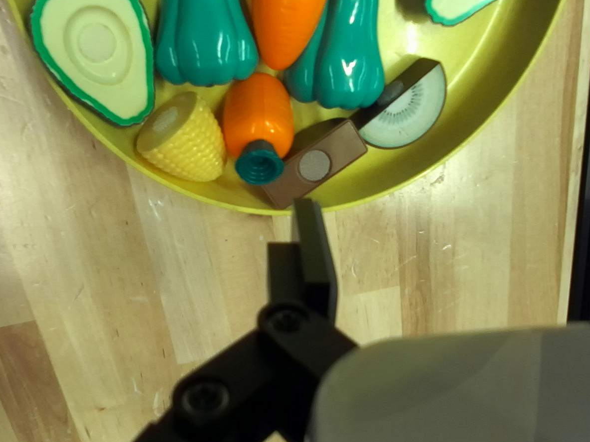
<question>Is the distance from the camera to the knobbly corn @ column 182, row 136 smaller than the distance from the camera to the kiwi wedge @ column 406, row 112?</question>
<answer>Yes.</answer>
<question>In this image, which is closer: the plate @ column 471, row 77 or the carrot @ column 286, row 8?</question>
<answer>The carrot.</answer>
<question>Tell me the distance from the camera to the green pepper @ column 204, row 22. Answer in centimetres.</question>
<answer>22.3cm.</answer>
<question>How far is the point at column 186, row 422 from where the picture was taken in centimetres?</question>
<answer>8.8cm.</answer>
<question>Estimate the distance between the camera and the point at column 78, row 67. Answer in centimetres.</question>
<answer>22.1cm.</answer>
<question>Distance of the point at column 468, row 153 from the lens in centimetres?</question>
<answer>30.4cm.</answer>
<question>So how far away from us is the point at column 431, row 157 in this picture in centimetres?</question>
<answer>27.4cm.</answer>
